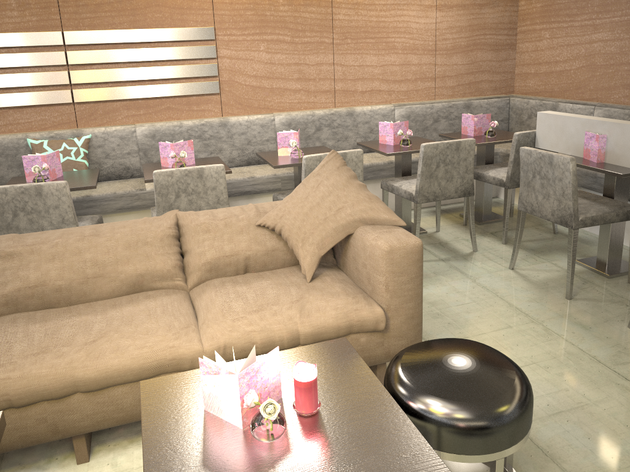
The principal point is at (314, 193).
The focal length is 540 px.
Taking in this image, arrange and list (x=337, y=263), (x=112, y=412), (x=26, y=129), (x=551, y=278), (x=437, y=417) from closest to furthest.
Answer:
(x=437, y=417) < (x=112, y=412) < (x=337, y=263) < (x=551, y=278) < (x=26, y=129)

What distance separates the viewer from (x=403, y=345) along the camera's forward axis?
7.02ft

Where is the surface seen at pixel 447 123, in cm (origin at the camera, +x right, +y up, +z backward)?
(118, 62, -482)

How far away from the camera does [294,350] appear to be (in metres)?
1.74

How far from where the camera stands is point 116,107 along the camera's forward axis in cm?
408

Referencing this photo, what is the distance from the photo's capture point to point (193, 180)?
2897mm

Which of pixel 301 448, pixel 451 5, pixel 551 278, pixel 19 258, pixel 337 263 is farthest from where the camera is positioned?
pixel 451 5

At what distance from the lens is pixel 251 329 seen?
1.94 m

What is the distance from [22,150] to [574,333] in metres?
3.61

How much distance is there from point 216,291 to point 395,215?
0.79 meters

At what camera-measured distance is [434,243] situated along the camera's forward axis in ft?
12.4

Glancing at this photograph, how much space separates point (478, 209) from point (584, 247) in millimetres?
853

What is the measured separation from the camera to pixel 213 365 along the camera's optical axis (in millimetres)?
1396

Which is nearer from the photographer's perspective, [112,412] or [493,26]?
[112,412]

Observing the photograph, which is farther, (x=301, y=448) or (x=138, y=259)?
(x=138, y=259)

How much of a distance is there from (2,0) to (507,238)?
3829 mm

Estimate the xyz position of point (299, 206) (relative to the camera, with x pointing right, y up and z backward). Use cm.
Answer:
(-6, -5, -230)

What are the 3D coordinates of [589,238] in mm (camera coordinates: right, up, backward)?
(1886, -313, -3734)

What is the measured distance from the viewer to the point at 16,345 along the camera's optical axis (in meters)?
1.86

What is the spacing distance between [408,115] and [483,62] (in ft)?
3.20

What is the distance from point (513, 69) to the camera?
5.12 metres

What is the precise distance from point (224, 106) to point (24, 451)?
291cm

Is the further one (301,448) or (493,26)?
(493,26)
